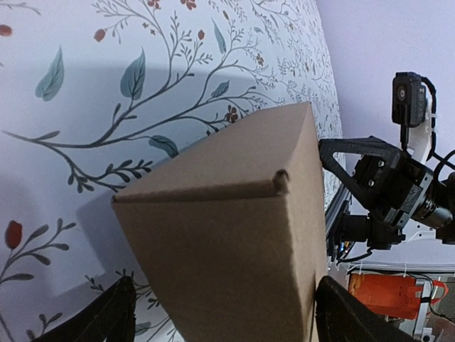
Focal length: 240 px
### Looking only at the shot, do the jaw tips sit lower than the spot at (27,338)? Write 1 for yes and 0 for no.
0

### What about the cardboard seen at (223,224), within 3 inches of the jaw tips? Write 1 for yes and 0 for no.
1

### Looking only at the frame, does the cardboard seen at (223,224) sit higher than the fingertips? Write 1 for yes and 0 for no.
1

